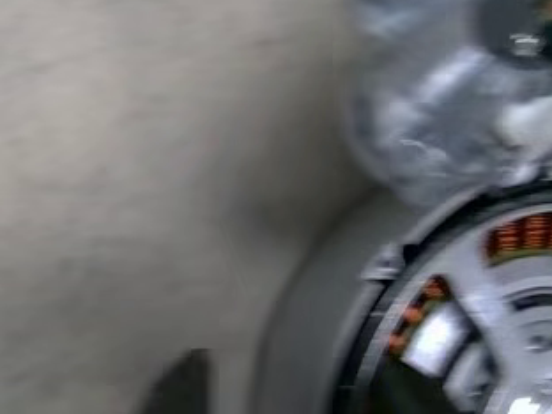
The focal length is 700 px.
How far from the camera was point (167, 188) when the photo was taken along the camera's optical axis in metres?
0.110

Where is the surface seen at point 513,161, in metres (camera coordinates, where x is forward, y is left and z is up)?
(0.102, -0.033, 0.006)

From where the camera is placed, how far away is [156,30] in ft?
0.355

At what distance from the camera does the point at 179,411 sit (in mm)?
80

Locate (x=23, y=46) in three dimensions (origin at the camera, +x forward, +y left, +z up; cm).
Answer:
(9.9, 3.6, 2.3)

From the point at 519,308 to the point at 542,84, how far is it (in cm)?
3.5

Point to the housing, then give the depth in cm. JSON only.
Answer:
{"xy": [317, 381], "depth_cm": 10.4}

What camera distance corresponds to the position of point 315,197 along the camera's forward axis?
0.402 feet

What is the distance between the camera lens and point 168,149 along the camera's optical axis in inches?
4.34

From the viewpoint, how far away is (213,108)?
4.46 inches

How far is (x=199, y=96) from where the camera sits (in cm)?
11.2

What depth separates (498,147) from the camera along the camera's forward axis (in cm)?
10.0

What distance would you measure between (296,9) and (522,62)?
42 millimetres

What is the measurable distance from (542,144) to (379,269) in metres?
0.028

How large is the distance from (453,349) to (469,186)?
2.4 centimetres
